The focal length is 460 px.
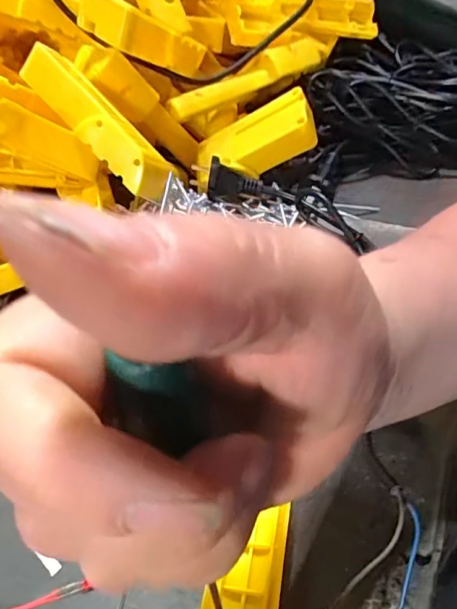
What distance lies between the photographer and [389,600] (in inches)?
7.35

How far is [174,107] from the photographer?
447mm

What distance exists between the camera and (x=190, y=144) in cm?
46.6

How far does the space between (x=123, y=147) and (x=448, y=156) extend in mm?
318

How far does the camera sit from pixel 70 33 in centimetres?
43.2

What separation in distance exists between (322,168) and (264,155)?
59 millimetres

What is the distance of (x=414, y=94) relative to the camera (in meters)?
0.497

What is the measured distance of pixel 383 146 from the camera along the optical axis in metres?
0.488

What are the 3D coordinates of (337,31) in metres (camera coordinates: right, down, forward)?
(0.110, -0.248, 0.524)

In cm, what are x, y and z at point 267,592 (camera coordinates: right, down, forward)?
(1.7, 13.1, 17.7)

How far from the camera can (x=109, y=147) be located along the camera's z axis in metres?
0.355

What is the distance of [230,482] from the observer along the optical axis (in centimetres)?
8.1

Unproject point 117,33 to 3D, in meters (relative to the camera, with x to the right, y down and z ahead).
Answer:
(-0.078, -0.179, 0.387)

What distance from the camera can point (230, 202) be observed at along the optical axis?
0.424 meters
